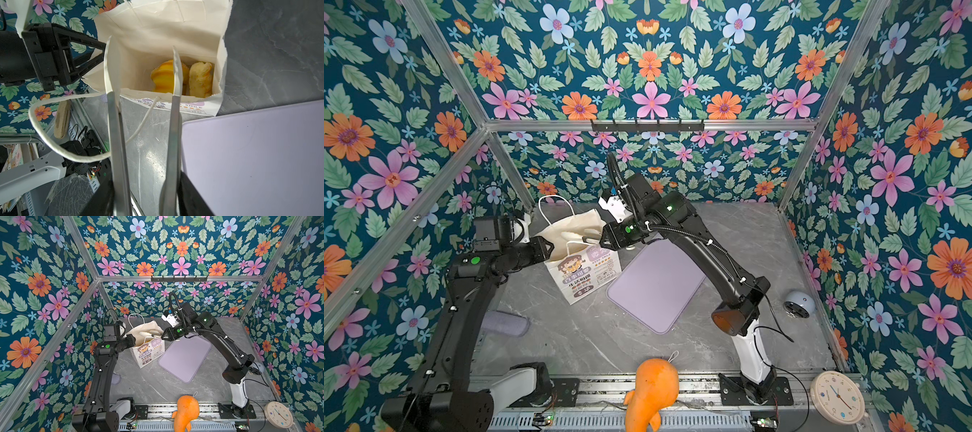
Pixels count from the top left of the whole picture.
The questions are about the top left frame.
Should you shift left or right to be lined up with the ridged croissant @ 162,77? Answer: Right
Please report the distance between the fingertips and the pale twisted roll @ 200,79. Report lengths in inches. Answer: 10.4 inches
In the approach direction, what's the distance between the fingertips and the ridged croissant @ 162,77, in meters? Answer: 0.279 meters
